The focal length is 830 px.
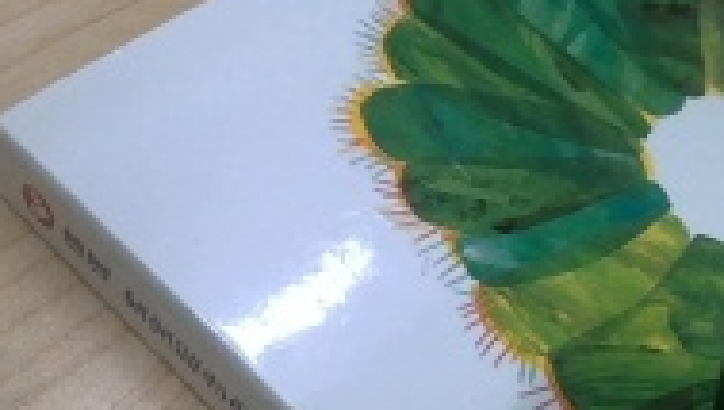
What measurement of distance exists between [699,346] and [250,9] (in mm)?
78

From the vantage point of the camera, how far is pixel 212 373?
0.319ft

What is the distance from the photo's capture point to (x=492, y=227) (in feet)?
0.381

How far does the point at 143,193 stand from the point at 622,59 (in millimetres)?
86

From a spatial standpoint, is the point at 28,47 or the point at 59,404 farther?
the point at 28,47

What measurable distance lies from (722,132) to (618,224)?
3.2 cm

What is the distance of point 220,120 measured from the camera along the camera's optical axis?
11.2 cm

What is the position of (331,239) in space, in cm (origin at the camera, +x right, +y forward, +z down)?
(-0.4, 10.6, 0.4)

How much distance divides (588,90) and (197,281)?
7.4cm

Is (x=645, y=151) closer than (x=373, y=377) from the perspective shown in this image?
No

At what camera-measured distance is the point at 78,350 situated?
0.102m

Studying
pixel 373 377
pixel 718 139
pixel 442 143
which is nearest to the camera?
pixel 373 377

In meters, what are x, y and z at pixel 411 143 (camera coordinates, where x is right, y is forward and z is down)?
(0.006, 0.121, -0.008)

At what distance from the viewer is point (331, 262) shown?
0.342ft

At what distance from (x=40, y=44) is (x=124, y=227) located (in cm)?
4.9

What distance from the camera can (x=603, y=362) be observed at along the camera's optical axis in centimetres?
10.9

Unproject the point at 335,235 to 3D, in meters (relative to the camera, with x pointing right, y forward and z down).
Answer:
(-0.004, 0.107, 0.004)

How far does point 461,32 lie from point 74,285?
7.3 centimetres

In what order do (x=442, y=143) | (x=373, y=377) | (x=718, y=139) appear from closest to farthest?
(x=373, y=377)
(x=442, y=143)
(x=718, y=139)

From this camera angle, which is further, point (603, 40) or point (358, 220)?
point (603, 40)

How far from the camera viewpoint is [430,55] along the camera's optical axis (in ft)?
0.438

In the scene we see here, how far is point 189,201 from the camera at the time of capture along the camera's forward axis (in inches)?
4.06

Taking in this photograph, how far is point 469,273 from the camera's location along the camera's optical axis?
0.110 meters
